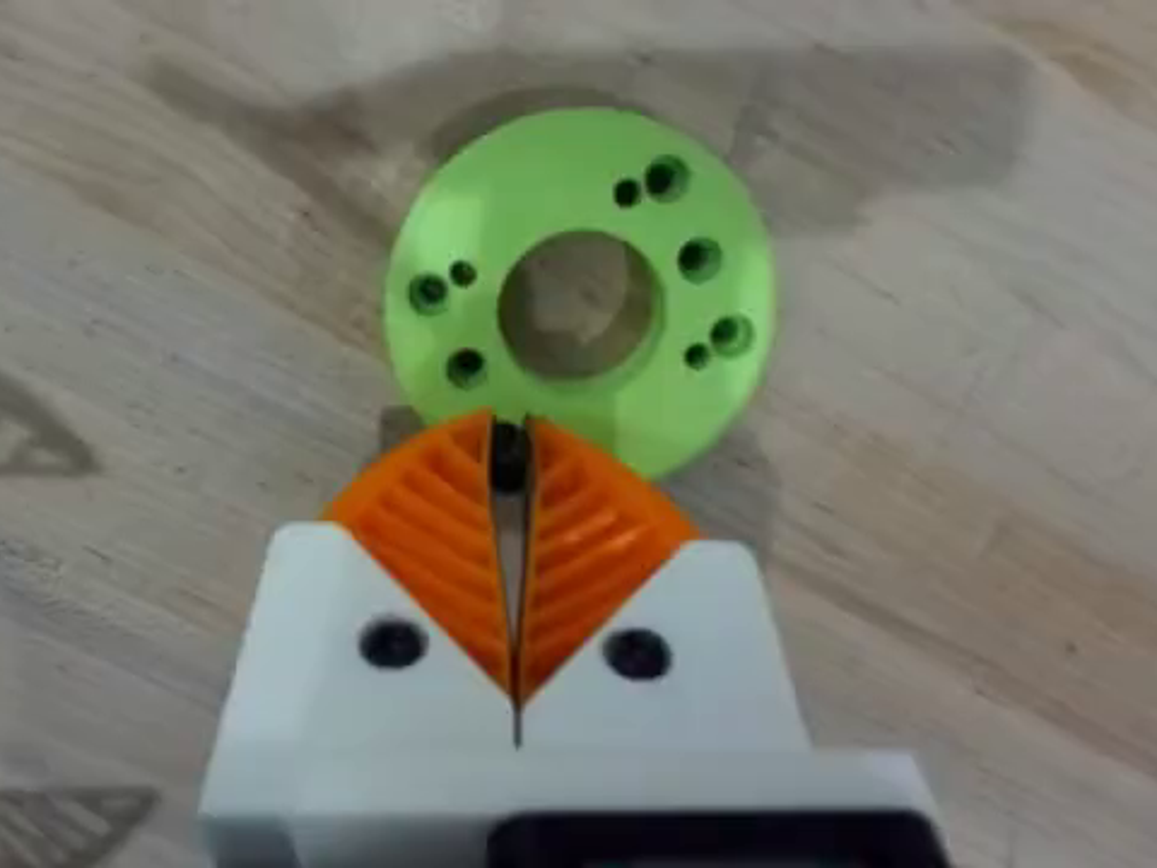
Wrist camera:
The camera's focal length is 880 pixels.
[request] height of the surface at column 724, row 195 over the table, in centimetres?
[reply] 1.8
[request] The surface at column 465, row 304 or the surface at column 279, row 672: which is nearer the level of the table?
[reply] surface at column 465, row 304
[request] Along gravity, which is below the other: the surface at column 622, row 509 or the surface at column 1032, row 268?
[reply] surface at column 1032, row 268
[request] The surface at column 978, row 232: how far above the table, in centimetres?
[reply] 0.0
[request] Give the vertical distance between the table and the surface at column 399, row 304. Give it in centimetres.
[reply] 1.8
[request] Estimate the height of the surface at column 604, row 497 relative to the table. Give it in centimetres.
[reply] 8.6
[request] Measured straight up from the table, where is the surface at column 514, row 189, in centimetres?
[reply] 1.9
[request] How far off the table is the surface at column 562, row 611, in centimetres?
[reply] 11.1
